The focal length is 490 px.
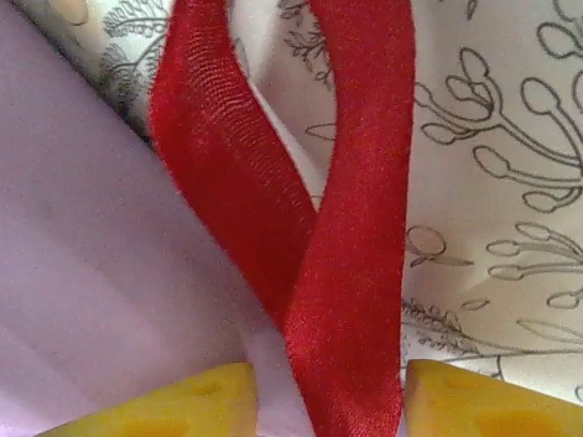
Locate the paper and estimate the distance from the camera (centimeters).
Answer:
(50,275), 8.1 centimeters

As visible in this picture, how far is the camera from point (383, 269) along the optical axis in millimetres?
66

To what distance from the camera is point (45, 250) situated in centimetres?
8.1

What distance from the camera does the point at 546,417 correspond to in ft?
0.22

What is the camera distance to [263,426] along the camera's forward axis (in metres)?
0.09

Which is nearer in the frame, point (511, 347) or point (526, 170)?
point (526, 170)

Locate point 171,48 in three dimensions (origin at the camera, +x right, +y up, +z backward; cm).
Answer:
(-1.7, 2.4, -6.8)

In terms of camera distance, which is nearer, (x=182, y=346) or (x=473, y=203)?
(x=473, y=203)

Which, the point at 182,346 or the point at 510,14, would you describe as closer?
the point at 510,14

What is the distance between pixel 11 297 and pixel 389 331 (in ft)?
0.19

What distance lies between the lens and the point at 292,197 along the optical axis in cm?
7.7

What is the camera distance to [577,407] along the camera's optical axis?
2.67 inches

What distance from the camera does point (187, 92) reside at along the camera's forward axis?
70 millimetres

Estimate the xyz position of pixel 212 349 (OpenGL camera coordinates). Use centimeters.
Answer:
(-1.4, -2.4, -9.0)

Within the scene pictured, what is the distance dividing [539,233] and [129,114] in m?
0.08

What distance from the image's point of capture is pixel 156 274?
0.09 m

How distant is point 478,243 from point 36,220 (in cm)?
7.0

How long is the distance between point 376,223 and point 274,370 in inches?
1.82
